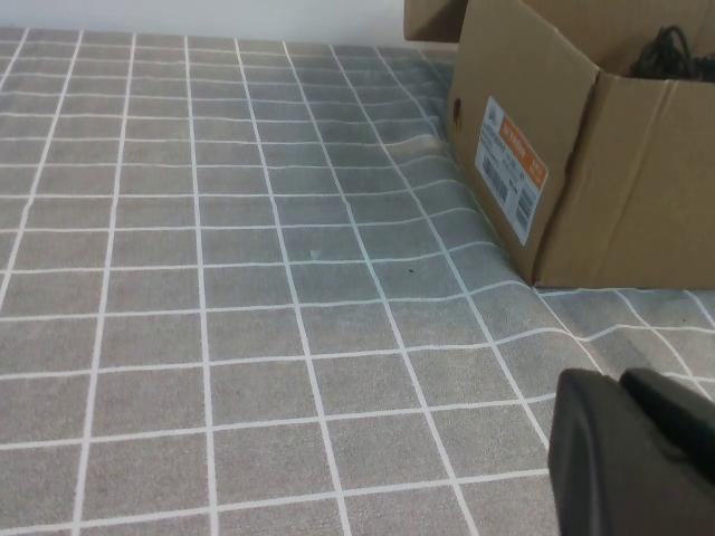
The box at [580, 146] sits 13.6 in from the camera.
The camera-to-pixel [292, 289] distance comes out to 14.3 in.
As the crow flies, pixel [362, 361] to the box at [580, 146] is 6.1 in.
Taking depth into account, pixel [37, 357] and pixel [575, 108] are 11.1 in apart.
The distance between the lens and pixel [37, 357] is 12.0 in.
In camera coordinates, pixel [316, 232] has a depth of 16.2 in.
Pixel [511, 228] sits 16.2 in from the camera.
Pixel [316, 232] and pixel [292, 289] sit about 2.4 in from each other.
